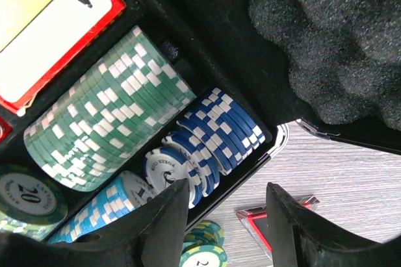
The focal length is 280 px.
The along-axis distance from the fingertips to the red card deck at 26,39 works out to 0.021 m.
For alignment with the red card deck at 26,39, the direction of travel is left.
